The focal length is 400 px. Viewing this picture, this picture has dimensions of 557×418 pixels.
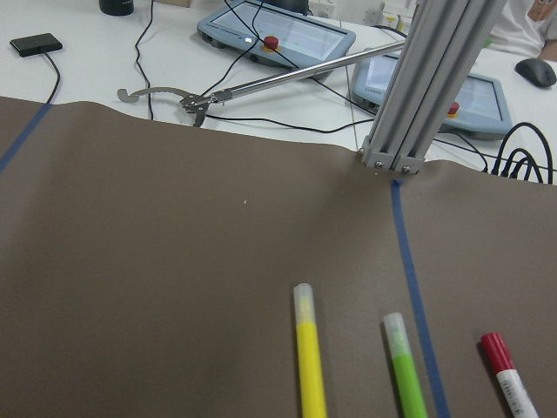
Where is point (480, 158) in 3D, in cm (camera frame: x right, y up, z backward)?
(35.5, 9.2, -70.7)

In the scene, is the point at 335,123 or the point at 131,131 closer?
the point at 131,131

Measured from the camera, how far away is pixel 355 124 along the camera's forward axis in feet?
2.386

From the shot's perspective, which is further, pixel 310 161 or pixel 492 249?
pixel 310 161

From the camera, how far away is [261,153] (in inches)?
18.15

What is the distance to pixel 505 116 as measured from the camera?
29.89 inches

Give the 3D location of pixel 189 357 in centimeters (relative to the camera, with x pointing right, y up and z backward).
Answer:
(-6.5, -10.6, -29.2)

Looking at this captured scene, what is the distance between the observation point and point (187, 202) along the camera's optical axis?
1.290ft

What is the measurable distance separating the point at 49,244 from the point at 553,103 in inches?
40.65

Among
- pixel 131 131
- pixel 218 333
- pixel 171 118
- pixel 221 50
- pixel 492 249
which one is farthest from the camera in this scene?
pixel 221 50

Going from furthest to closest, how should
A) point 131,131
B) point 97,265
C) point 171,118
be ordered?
point 171,118
point 131,131
point 97,265

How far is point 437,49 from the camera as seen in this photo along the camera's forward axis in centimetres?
36.6

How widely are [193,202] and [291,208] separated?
98 mm

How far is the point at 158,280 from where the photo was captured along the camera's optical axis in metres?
0.330

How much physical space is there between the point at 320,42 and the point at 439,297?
2.195ft

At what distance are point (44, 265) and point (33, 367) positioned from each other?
8.5 centimetres

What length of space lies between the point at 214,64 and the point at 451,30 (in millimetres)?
535

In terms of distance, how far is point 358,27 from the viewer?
1043mm

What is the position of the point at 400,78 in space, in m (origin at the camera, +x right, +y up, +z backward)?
(0.118, 0.127, -0.390)

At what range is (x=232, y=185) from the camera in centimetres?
41.9

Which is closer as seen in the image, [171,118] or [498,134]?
[171,118]

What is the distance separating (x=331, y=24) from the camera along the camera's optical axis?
93.6 centimetres

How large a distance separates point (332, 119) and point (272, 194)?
0.359 m
